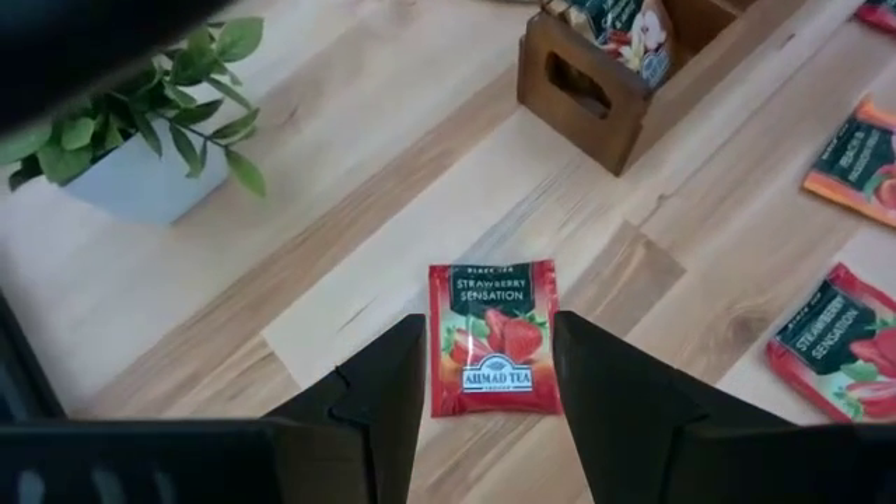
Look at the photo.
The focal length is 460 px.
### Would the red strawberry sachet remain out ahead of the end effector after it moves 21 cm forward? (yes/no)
No

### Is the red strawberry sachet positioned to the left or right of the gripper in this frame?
right

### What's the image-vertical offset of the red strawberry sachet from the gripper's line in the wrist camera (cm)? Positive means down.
5.9

